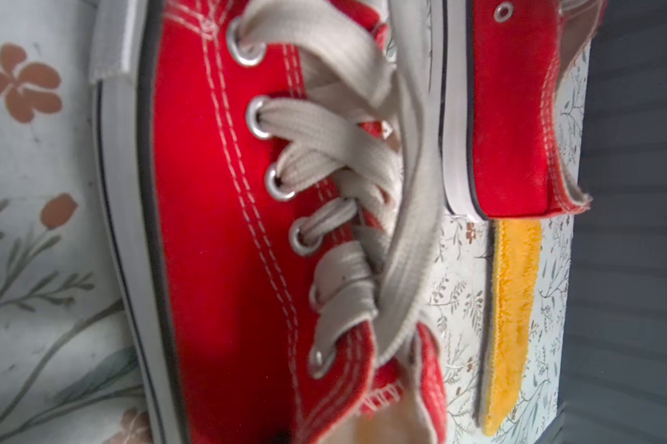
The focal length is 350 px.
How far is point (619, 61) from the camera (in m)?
0.523
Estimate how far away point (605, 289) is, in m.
0.539
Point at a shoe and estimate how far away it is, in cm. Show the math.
Pixel: (272, 229)
Edges: (116, 262), (434, 238)
Apparent span = √((434 − 116)² + (262 − 238)²) = 319 px
Real span ≈ 7.6 cm
Depth = focal length × real span ÷ apparent span = 350 × 7.6 ÷ 319 = 8.3 cm
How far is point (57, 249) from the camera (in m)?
0.091
